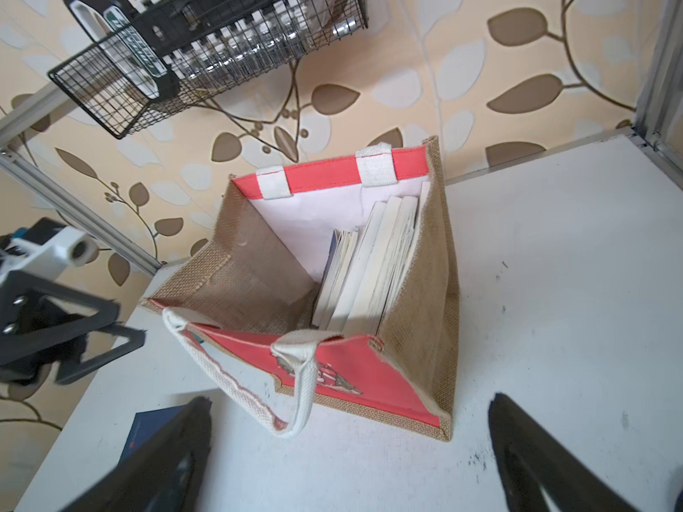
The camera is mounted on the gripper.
depth reading for the spot at (27, 339): 210 millimeters
the spot at (585, 85) z-depth: 434 millimeters
the spot at (404, 302) vs the spot at (201, 79) nearer camera: The spot at (404, 302)
camera range gap the spot at (500, 128) over the spot at (262, 298): 123 millimeters
the spot at (369, 173) distance from viewpoint: 285 millimeters
